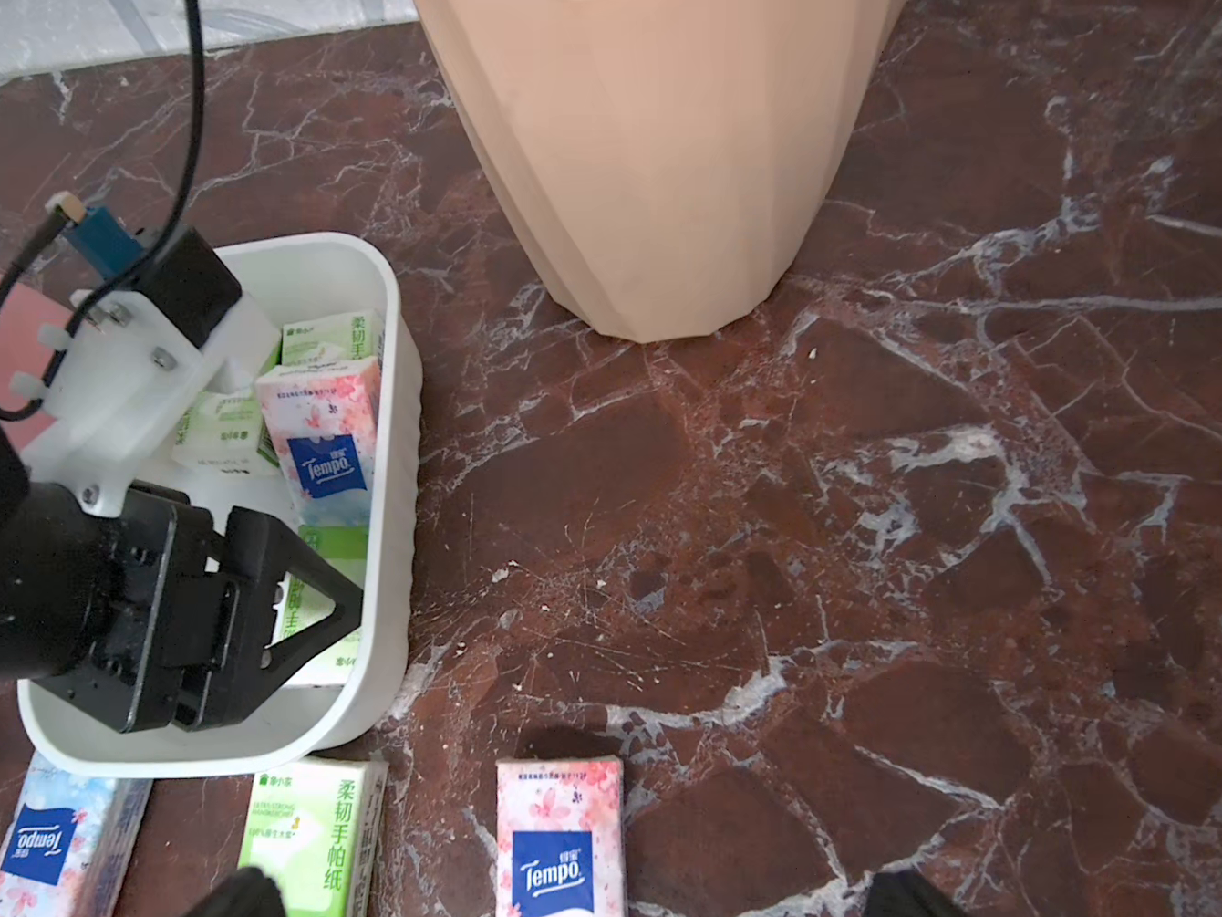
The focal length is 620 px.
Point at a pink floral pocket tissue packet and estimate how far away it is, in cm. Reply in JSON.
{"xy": [558, 802], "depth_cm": 25.1}
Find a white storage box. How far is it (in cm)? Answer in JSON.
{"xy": [309, 274], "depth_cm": 33.2}
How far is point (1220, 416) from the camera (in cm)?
28.4
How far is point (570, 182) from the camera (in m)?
0.233
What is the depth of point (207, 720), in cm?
20.0
